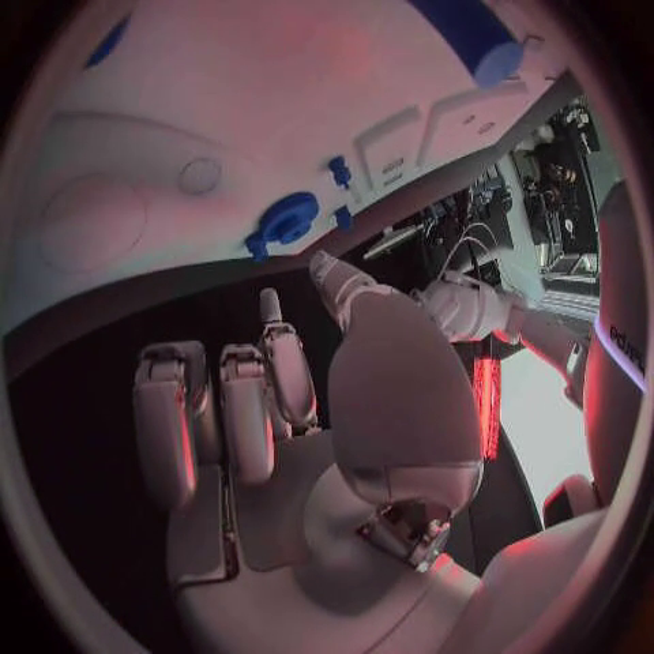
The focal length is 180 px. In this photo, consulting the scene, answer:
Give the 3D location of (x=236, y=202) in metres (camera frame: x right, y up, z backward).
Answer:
(-0.060, 0.070, -0.111)

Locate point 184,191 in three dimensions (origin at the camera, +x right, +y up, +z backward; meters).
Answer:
(-0.073, 0.058, -0.072)

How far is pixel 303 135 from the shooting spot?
0.083 metres

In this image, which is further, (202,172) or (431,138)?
(431,138)

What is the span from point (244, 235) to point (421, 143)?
0.184 metres

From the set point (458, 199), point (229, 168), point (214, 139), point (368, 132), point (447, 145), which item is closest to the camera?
point (214, 139)

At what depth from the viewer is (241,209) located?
12.2 centimetres

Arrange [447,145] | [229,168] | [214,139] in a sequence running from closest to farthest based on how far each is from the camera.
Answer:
[214,139], [229,168], [447,145]

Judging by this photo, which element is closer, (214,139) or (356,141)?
(214,139)

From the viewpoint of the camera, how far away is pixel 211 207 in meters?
0.099

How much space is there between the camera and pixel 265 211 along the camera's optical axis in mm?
145

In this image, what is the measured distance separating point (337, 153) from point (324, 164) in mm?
12

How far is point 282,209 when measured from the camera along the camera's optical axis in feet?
0.461

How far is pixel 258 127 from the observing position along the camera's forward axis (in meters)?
0.064

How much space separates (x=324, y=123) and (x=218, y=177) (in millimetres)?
64

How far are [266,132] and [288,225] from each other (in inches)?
3.56

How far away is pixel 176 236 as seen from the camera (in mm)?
98

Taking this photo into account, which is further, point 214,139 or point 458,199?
point 458,199

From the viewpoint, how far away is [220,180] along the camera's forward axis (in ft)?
0.272

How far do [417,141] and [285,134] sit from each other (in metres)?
0.123

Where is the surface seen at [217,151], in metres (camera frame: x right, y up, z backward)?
(-0.050, 0.067, -0.064)

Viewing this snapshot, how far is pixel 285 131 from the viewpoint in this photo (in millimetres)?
74
